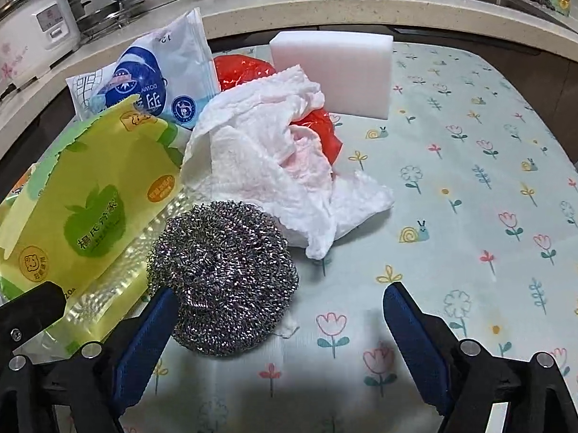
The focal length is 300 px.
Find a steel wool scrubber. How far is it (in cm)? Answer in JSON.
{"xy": [222, 255], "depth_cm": 12.2}
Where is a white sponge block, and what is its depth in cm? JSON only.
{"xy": [349, 64], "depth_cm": 20.7}
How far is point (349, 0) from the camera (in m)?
0.327
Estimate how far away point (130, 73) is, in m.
0.155
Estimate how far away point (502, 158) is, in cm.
18.7
